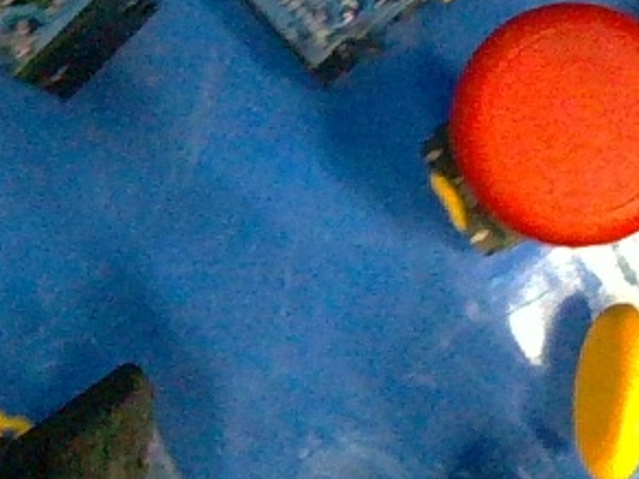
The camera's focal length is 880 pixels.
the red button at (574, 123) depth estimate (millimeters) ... 126
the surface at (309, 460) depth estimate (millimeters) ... 202
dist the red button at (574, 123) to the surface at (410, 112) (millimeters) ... 79
